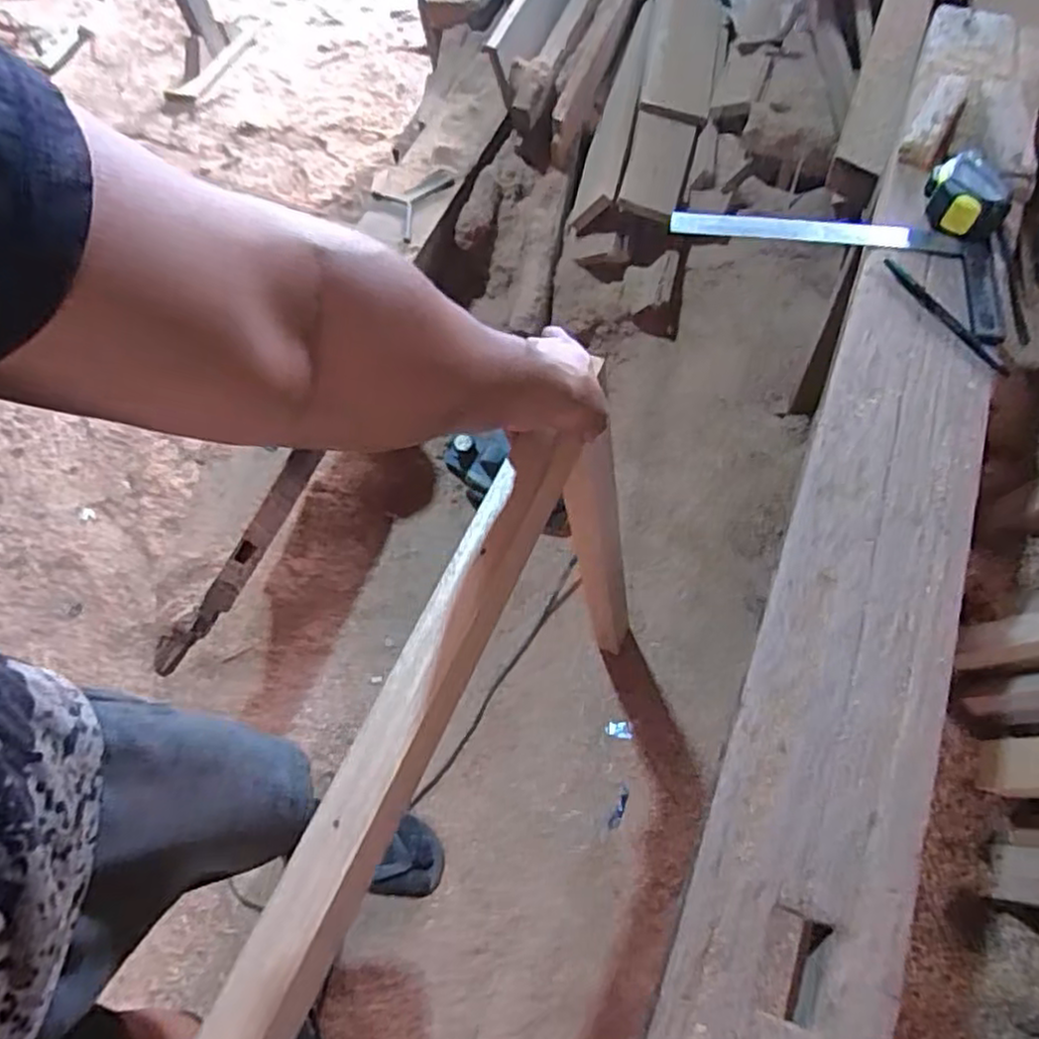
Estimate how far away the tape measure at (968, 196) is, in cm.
65.6
